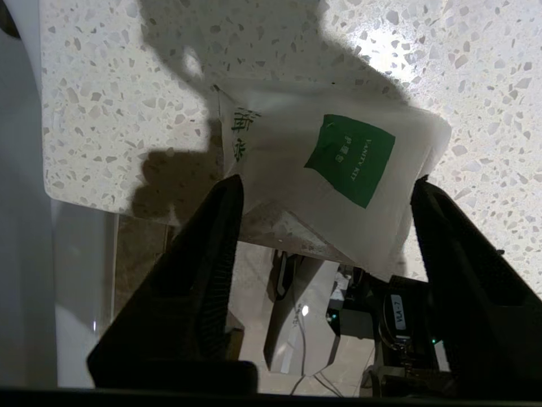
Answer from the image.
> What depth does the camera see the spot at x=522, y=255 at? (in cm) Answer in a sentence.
The camera sees the spot at x=522, y=255 at a depth of 16.5 centimeters.
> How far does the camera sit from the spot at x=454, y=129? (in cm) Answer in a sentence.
Along the camera's viewing axis, the spot at x=454, y=129 is 14.7 centimeters out.
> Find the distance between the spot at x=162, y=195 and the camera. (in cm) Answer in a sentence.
Along the camera's viewing axis, the spot at x=162, y=195 is 17.3 centimeters out.
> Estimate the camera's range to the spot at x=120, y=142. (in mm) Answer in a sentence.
From where the picture was taken, the spot at x=120, y=142 is about 165 millimeters away.
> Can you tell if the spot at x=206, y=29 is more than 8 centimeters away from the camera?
yes
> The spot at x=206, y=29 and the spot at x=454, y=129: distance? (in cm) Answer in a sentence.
The spot at x=206, y=29 and the spot at x=454, y=129 are 10.7 centimeters apart.
